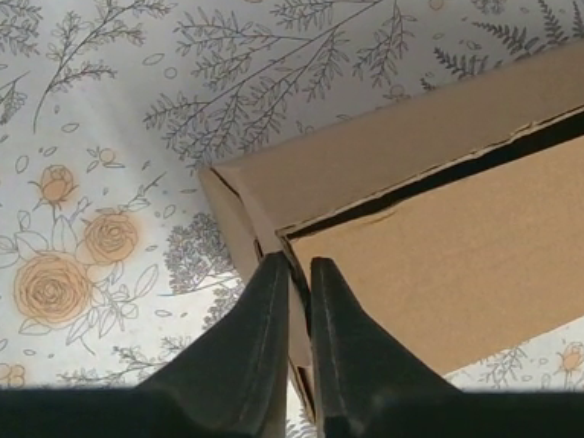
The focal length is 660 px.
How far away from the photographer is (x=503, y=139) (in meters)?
0.178

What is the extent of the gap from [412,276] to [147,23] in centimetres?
22.1

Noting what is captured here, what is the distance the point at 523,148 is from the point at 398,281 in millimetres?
56

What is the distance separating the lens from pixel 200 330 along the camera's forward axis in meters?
0.375

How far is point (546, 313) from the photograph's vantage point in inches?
8.10

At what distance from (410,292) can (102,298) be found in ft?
0.715

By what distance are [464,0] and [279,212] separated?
0.868 feet

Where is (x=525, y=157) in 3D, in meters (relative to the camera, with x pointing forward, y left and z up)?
(0.193, -0.070, 0.018)

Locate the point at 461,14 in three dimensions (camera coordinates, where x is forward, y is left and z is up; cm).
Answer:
(37.4, -9.9, 12.0)

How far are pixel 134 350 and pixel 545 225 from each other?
0.247 metres

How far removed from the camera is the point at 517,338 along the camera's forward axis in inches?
8.07

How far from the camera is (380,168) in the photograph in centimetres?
17.3

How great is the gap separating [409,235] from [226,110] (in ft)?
0.633

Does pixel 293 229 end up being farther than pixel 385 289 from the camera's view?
No

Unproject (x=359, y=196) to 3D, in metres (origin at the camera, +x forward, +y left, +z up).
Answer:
(0.166, -0.017, 0.006)

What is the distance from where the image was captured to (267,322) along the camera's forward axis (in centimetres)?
10.2

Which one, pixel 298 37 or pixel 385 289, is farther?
pixel 298 37

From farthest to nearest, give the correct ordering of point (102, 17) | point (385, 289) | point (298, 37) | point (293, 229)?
point (298, 37)
point (102, 17)
point (385, 289)
point (293, 229)

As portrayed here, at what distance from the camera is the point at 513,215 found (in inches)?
7.71

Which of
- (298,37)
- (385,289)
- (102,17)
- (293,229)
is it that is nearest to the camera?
(293,229)

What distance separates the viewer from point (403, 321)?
19.5 cm

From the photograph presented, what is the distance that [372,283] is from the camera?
0.190 meters

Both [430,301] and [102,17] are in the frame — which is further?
[102,17]
